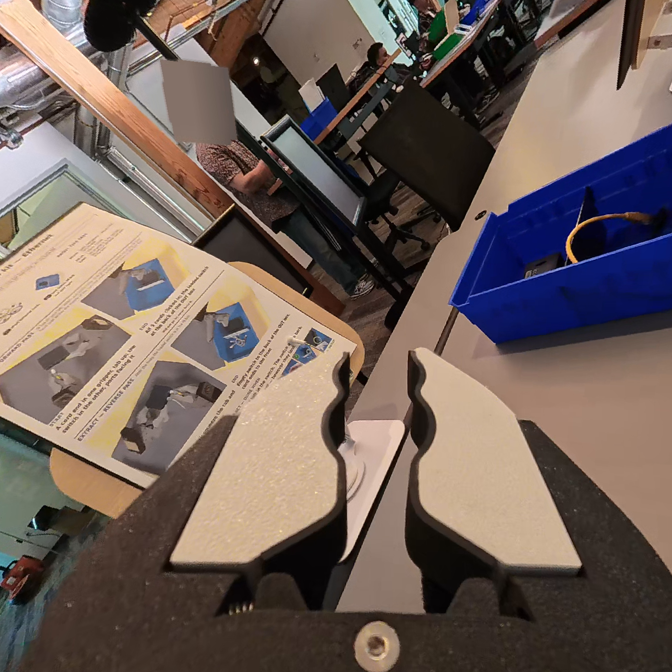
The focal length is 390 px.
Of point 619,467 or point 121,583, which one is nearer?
point 121,583

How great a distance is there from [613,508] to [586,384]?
1.308 ft

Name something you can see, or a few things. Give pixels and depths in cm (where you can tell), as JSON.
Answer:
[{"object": "grey table", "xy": [644, 464], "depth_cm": 29.5}, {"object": "blue bin", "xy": [619, 295], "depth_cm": 39.0}, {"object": "black switch", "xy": [542, 265]}, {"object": "yellow ethernet cord", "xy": [633, 217]}, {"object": "wooden board", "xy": [131, 345], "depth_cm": 48.0}]

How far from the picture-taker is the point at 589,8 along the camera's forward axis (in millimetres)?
1474

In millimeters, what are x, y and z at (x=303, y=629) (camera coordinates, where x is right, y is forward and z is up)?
(-4, 48, -39)

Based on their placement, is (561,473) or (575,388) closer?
(561,473)

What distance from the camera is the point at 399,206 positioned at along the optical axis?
449.0 centimetres

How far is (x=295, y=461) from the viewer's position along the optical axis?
8.1 cm

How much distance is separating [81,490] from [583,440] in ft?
1.648

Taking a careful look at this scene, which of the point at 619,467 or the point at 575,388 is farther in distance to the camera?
the point at 575,388

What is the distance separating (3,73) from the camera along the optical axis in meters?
2.751

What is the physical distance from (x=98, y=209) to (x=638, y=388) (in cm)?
70.9

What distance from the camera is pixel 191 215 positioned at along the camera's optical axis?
190.67 inches

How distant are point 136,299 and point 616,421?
55.4cm

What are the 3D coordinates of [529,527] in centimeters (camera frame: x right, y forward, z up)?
(3.5, 6.2, -3.4)

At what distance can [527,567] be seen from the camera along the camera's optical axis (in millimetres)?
56

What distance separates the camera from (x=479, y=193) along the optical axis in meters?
1.103

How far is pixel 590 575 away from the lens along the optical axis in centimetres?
5.4
